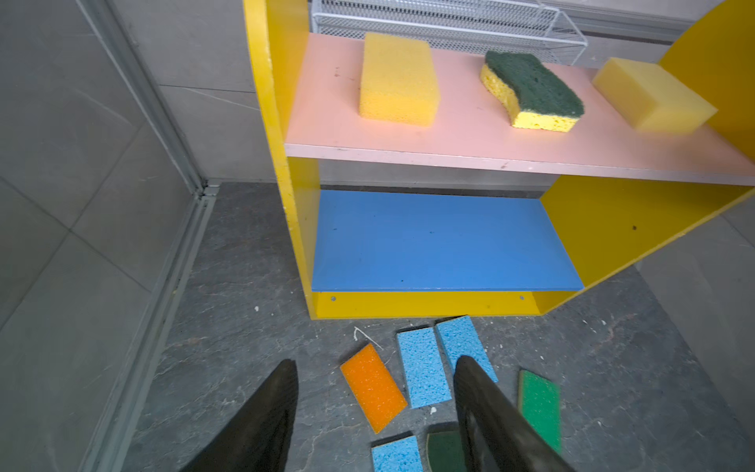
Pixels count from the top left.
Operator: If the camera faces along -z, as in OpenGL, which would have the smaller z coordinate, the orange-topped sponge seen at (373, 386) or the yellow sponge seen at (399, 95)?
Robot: the orange-topped sponge
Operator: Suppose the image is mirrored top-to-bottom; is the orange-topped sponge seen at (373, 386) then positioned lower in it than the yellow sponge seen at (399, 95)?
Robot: no
